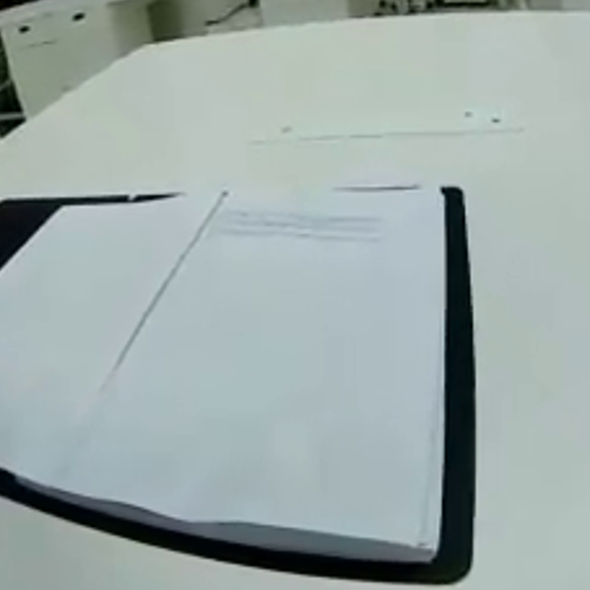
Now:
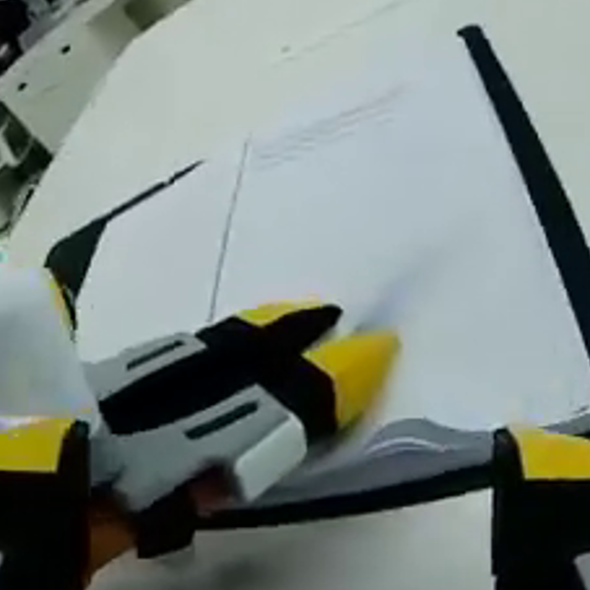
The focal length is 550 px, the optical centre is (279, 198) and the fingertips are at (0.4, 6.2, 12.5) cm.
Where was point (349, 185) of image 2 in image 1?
[294, 282]
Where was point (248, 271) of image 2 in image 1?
[177, 316]
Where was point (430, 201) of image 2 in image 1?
[358, 326]
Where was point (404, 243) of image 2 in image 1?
[321, 353]
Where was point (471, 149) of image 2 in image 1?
[412, 297]
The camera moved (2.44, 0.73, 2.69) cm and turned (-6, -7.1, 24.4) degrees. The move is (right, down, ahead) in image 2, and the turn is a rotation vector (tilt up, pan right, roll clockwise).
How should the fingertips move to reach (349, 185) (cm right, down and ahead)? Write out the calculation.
In image 1: (294, 282)
Lens distortion: small
Corrected for the turn = (294, 282) rotated by (6, 7.1, -24.4) degrees = (382, 198)
Parallax in x = 382 − 349 = 33 px
Pixels from centre = 382 − 279 = 103 px
Depth = (focal length × move right − pixels from centre × move ahead) / parallax = (550 × 2.44 − 103 × 2.69) / 33 = (1342 − 277.07) / 33 = 1064.93 / 33 = 32.3 cm
Right of the camera = (x − centre x) × depth / focal length = (349 − 279) × 32.3 / 550 = 4.1 cm
Down from the camera = (y − centre y) × depth / focal length = (185 − 198) × 32.3 / 550 = -0.8 cm
From the fingertips = (right, down, depth) − fingertips = (4.1, -0.8, 32.3) − (0.4, 6.2, 12.5) = (3.7, -7.0, 19.8) cm
If I closed now, would that point be between the fingertips? no
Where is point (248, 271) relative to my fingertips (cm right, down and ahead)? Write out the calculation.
In image 1: (177, 316)
Lens distortion: small
Corrected for the turn = (177, 316) rotated by (6, 7.1, -24.4) degrees = (290, 274)
Parallax in x = 290 − 248 = 42 px
Pixels from centre = 290 − 279 = 11 px
Depth = (focal length × move right − pixels from centre × move ahead) / parallax = (550 × 2.44 − 11 × 2.69) / 42 = (1342 − 29.59) / 42 = 1312.41 / 42 = 31.2 cm
Right of the camera = (x − centre x) × depth / focal length = (248 − 279) × 31.2 / 550 = -1.8 cm
Down from the camera = (y − centre y) × depth / focal length = (271 − 198) × 31.2 / 550 = 4.1 cm
From the fingertips = (right, down, depth) − fingertips = (-1.8, 4.1, 31.2) − (0.4, 6.2, 12.5) = (-2.2, -2.1, 18.7) cm
If I closed now, would that point be between the fingertips? no
